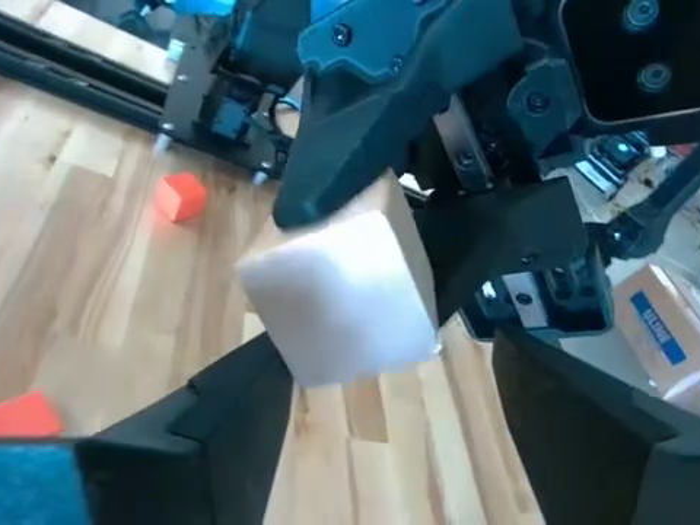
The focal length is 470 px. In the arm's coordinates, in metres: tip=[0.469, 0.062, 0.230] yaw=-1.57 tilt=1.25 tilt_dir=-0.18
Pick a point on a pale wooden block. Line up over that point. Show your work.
Pale wooden block: pixel (344, 292)
Going straight down, the gripper lands at: (404, 349)
Error right in the picture ≈ -0.021 m
Error up in the picture ≈ -0.002 m
Picture right, in the arm's axes = (cos(yaw), sin(yaw)) = (cos(-1.57), sin(-1.57)) = (0.001, -1.000)
Picture up, in the arm's axes = (-sin(yaw), cos(yaw)) = (1.000, 0.001)
Move = error right × picture right + error up × picture up = -0.021 × (0.001, -1.000) + (-0.002) × (1.000, 0.001) = (-0.002, 0.021) m
Goal = tip + move = (0.469, 0.062) + (-0.002, 0.021) = (0.467, 0.083) m
Length of the move = √((-0.002)² + 0.021²) = 0.021 m
Lined up to begin with (within 0.02 m)? 0.021 ≥ 0.02, so no
